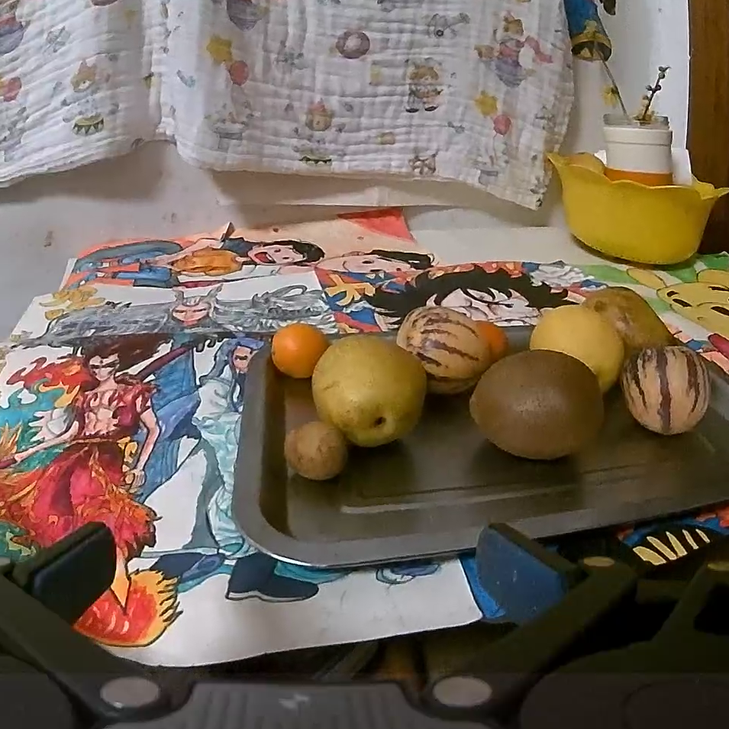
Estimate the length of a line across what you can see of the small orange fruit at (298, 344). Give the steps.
True size ≈ 3.3 cm
Opposite edges: (282, 372), (310, 325)
Size in pixels = √((310 − 282)² + (372 − 325)²) = 55 px
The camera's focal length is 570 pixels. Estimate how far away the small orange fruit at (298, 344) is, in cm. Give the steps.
Depth = focal length × true size / size in pixels = 570 × 3.3 / 55 = 34.2 cm
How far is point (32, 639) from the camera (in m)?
0.067
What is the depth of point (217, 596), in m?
0.199
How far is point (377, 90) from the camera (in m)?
0.547
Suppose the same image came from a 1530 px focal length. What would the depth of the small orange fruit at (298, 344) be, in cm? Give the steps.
Depth = focal length × true size / size in pixels = 1530 × 3.3 / 55 = 91.8 cm
